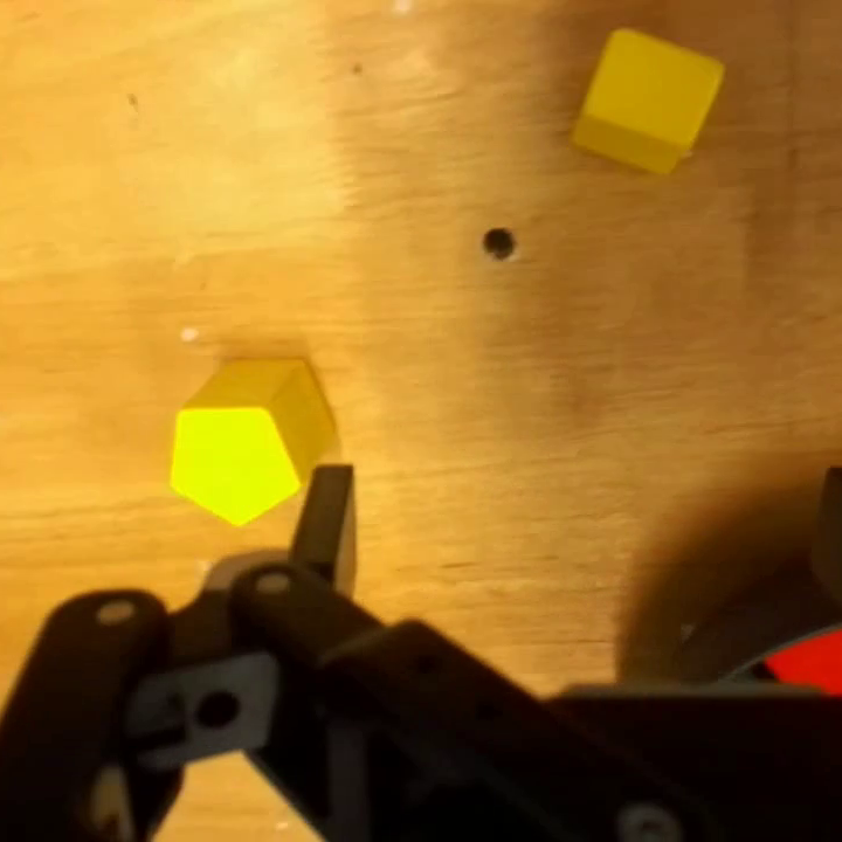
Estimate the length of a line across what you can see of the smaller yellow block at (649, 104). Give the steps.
Actual size: about 2.9 cm
Endpoints: (589, 82), (703, 124)
Apparent size = sqrt((703 - 589)^2 + (124 - 82)^2) = 121 px
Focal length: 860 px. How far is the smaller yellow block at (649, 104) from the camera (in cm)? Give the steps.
Distance = focal length * actual size / apparent size = 860 * 2.9 / 121 = 20.6 cm
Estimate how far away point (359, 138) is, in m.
0.24
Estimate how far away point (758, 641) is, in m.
0.23
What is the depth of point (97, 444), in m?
0.29
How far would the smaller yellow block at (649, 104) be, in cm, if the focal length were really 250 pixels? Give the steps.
Distance = focal length * actual size / apparent size = 250 * 2.9 / 121 = 6.0 cm
